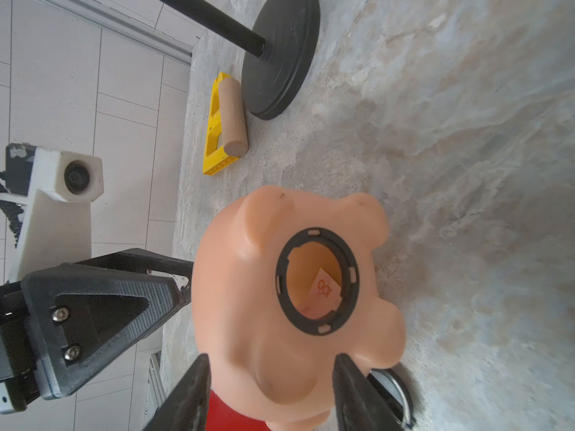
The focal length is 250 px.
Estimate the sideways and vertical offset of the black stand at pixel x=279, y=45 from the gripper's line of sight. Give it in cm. right 0.5 cm and up 12.3 cm
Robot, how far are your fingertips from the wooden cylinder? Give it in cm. approx. 25.2 cm
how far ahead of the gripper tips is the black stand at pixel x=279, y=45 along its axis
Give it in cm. approx. 22.2 cm
